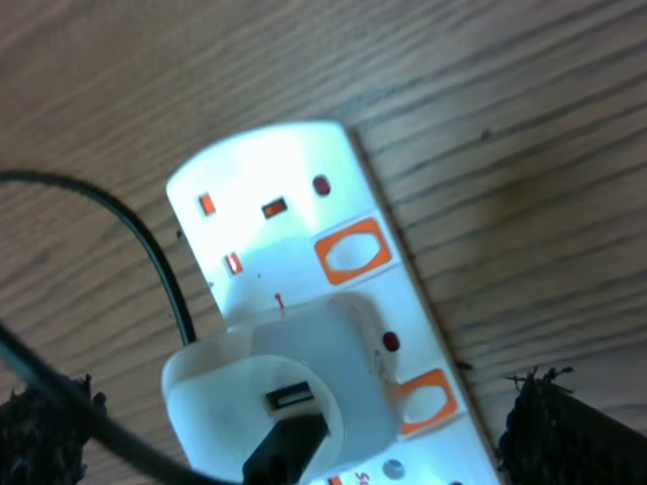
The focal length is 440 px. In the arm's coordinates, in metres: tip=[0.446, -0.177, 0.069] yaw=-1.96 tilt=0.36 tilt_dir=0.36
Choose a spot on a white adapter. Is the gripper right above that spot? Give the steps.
White adapter: pixel (283, 396)
Going straight down, the gripper lands at: (320, 368)
Offset right in the image ≈ -0.010 m
Offset up in the image ≈ -0.010 m
Image right, in the arm's axes = (cos(yaw), sin(yaw)) = (cos(-1.96), sin(-1.96)) = (-0.379, -0.925)
Image up, in the arm's axes = (-sin(yaw), cos(yaw)) = (0.925, -0.379)
Move = offset right * image right + offset up * image up = -0.010 * (-0.379, -0.925) + (-0.010) * (0.925, -0.379) = (-0.005, 0.013) m
Goal = tip + move = (0.446, -0.177) + (-0.005, 0.013) = (0.441, -0.164) m
Length of the move = sqrt((-0.005)^2 + 0.013^2) = 0.014 m
Lined up (within 0.02 m)? 0.014 < 0.02, so yes
